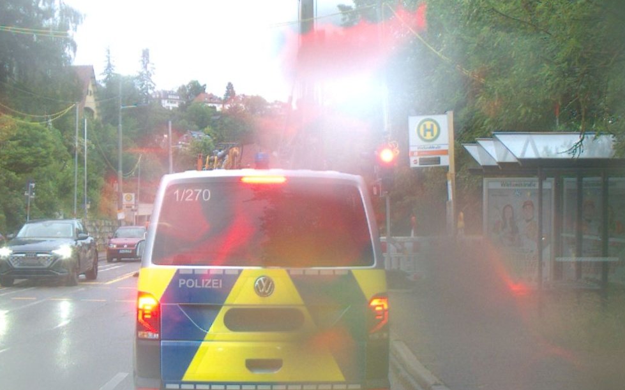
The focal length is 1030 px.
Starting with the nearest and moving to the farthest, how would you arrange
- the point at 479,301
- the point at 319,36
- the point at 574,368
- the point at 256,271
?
the point at 256,271
the point at 574,368
the point at 479,301
the point at 319,36

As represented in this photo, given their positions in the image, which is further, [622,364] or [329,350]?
[622,364]

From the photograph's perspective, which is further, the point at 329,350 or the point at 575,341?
the point at 575,341

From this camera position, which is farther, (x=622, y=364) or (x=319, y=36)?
(x=319, y=36)

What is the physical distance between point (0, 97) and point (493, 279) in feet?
110

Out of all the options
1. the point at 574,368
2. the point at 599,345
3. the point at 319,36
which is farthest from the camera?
the point at 319,36

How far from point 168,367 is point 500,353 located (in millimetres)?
6088

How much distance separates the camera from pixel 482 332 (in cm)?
1420

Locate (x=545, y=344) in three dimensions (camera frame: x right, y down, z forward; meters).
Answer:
(2.88, 1.78, 12.96)

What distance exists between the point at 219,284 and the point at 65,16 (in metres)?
58.3

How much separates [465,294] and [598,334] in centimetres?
650

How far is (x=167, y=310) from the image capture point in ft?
22.5

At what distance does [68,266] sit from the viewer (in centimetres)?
2559

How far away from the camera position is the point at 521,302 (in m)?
19.0

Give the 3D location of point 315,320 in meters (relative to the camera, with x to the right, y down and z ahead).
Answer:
(0.02, 0.82, 7.01)

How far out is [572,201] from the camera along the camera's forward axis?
1935cm

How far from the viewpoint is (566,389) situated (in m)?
9.53

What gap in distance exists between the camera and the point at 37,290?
23.0 meters

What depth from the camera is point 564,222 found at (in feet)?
63.6

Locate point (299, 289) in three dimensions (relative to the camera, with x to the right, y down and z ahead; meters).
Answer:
(-0.09, 0.62, 6.99)

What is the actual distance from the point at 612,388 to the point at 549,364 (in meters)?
1.51

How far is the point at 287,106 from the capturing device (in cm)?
5779

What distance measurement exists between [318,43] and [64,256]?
34991 millimetres
